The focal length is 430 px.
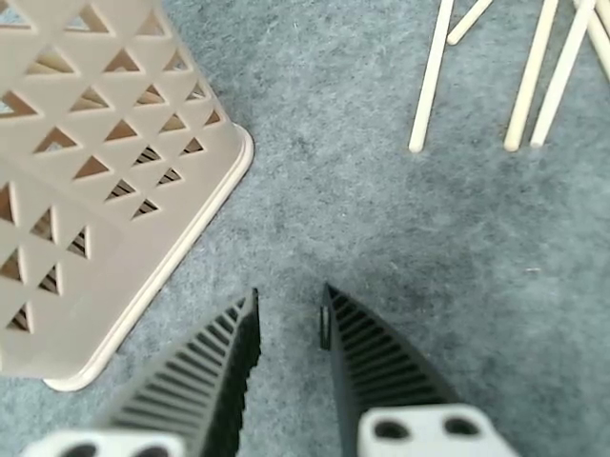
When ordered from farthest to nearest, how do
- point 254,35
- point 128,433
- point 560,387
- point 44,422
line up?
point 254,35, point 44,422, point 560,387, point 128,433

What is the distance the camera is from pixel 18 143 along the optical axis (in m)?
0.11

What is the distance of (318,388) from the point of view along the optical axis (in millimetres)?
149

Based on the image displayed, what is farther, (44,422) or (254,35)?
(254,35)

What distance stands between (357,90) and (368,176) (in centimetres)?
4.4

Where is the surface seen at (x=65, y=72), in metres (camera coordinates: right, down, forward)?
(-0.062, -0.041, 0.114)

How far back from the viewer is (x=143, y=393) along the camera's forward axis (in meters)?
0.09

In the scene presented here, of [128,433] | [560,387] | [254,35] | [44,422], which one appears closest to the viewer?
[128,433]

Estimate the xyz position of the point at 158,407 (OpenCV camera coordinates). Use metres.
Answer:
(-0.027, 0.034, 0.082)

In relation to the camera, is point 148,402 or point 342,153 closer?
point 148,402

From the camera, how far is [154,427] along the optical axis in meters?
0.08

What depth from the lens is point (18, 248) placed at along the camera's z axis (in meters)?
0.12

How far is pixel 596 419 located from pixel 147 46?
0.17 metres

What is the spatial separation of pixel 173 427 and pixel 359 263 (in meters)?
0.10

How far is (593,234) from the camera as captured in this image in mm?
145

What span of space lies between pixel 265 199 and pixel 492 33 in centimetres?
12.1

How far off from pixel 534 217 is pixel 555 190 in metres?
0.01

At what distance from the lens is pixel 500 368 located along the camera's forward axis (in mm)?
137

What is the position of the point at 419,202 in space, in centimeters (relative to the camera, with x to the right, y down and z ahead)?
(4.5, -1.0, 16.5)

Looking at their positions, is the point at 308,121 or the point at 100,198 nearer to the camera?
the point at 100,198

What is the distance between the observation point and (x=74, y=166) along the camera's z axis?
0.13 meters

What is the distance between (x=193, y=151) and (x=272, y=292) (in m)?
0.06

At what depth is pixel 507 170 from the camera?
0.16 m
